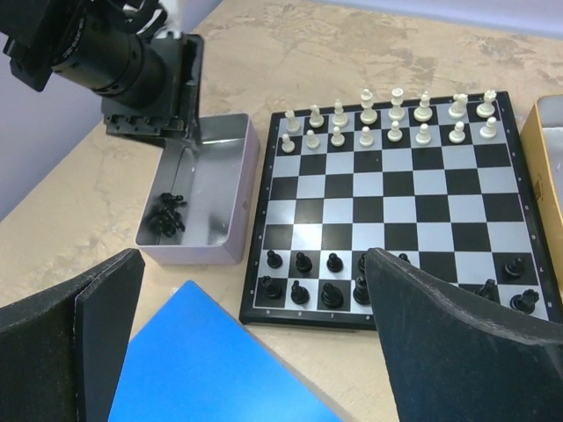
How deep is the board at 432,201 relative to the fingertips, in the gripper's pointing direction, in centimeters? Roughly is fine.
17 centimeters
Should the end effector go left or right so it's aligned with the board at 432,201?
right
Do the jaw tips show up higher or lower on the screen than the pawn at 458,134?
lower
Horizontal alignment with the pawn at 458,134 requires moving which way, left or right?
right
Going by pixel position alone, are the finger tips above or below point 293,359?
above
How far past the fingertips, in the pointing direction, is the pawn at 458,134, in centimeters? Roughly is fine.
25 centimeters
